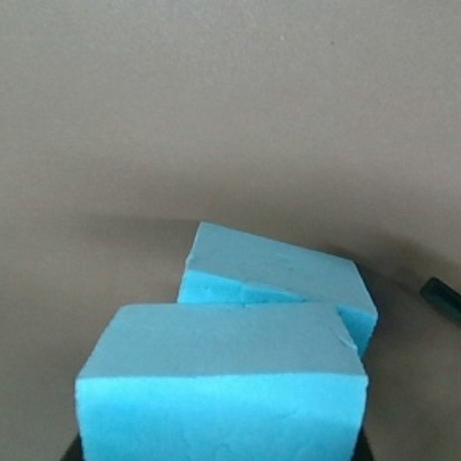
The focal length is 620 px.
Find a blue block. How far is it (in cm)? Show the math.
Location: (235, 267)
Endpoints: (189, 258), (377, 314)
Span in pixels = √((377 − 189)² + (314 − 258)²) = 196 px
Physical span ≈ 5.9 cm
Depth = focal length × physical span / span in pixels = 620 × 5.9 / 196 = 18.7 cm
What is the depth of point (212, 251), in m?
0.20
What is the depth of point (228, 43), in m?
0.22
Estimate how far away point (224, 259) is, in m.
0.19
